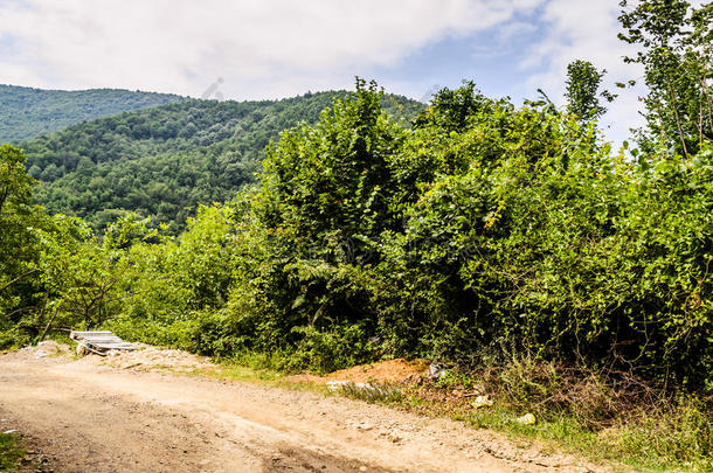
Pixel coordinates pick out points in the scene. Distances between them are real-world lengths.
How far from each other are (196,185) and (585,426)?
7587 centimetres

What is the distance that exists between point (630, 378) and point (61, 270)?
65.1 feet

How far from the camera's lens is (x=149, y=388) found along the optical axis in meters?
8.15

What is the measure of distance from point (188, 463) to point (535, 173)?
8.10m

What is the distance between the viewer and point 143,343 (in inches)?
541

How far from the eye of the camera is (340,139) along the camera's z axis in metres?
12.0

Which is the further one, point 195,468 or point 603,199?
point 603,199

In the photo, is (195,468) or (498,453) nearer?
(195,468)

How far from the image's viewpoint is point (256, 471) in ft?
14.2

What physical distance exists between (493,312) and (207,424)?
537cm

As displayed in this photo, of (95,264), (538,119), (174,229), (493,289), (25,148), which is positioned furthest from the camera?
(25,148)

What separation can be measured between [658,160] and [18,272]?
2825 cm

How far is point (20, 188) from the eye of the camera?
70.0 feet

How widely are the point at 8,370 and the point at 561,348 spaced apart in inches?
507

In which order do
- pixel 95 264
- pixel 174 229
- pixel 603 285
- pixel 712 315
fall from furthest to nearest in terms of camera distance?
1. pixel 174 229
2. pixel 95 264
3. pixel 603 285
4. pixel 712 315

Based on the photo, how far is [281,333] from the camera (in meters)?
11.7

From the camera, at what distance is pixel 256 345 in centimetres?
1170

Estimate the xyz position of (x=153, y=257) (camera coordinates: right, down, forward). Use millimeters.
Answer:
(-9100, 944, 17812)

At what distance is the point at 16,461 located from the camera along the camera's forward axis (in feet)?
12.8

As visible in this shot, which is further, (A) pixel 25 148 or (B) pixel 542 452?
(A) pixel 25 148

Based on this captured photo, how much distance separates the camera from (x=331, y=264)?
11.3 m

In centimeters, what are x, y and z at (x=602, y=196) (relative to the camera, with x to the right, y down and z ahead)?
(394, -64, 636)

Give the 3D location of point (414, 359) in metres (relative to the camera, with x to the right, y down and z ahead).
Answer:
(1.37, 2.90, 9.39)
